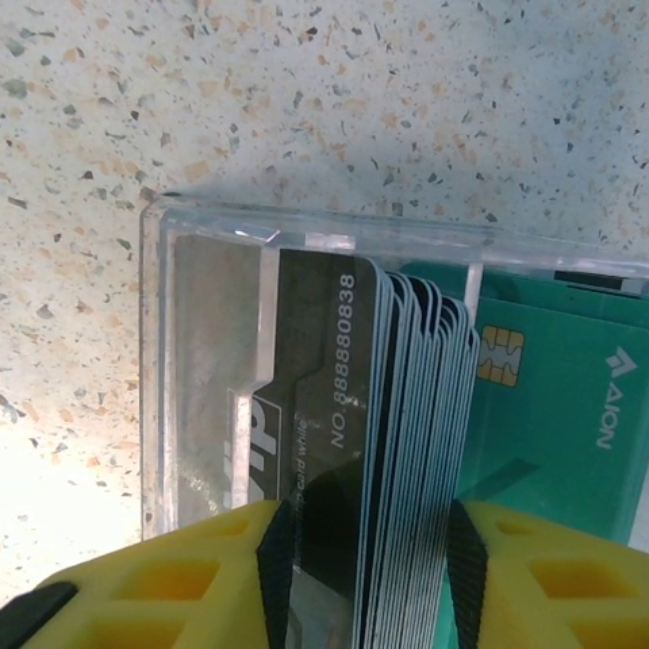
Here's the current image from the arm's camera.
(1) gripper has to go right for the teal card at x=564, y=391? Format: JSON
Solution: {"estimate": true}
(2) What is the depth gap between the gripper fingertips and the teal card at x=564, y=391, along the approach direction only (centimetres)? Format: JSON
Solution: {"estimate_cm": 1.1}
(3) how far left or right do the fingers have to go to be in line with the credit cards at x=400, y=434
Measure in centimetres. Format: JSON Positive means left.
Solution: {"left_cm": -0.4}
